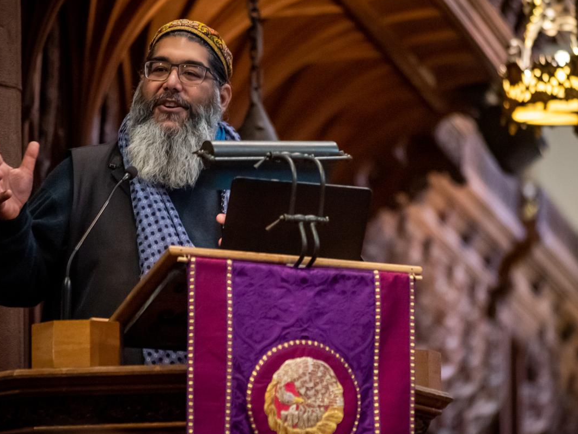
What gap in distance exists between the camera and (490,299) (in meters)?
20.1

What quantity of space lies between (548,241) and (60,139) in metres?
10.6

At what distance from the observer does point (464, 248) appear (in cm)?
1968

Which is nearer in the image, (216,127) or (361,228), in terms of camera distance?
(361,228)

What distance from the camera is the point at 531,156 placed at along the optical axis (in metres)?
16.1

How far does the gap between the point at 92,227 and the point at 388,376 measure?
3.40 ft

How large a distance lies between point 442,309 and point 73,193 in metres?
11.7

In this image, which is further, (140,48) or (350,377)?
(140,48)

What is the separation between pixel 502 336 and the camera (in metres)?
20.1

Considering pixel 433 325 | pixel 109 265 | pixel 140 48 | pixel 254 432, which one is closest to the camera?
pixel 254 432

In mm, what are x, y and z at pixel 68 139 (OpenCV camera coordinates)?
(-959, -338, 12259)

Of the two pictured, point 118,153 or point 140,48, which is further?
point 140,48

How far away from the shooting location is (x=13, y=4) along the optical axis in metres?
8.86

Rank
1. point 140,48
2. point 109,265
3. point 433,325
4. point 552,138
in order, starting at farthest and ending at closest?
point 552,138
point 433,325
point 140,48
point 109,265

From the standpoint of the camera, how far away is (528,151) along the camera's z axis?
16.0m

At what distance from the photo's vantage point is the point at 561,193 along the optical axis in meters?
28.0

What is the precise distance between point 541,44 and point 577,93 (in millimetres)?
2171

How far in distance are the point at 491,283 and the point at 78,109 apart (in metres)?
8.23

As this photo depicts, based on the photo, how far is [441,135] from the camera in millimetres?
17396

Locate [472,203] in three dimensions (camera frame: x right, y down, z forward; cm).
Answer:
(129, -10, 1993)

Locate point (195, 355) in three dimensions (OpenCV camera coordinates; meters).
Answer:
(-0.19, 0.28, 5.71)

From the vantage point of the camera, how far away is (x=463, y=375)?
19.0 meters

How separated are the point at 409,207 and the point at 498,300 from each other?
1.66 meters
